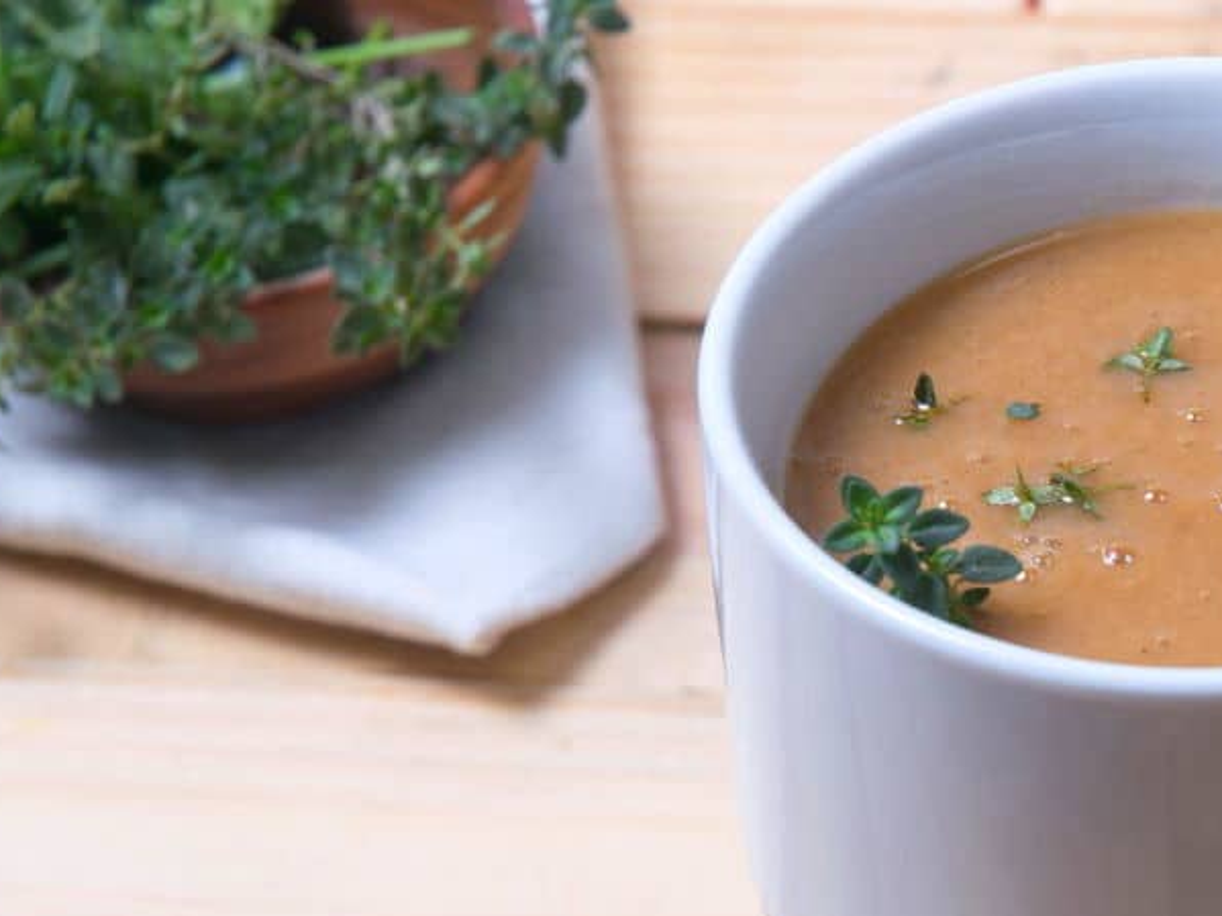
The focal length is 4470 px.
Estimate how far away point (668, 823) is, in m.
0.805
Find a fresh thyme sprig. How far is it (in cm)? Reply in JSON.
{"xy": [914, 551], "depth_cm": 60.2}
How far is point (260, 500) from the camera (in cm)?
84.3
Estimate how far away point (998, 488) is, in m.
0.622
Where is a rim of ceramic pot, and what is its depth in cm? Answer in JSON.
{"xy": [1108, 674], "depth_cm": 57.0}
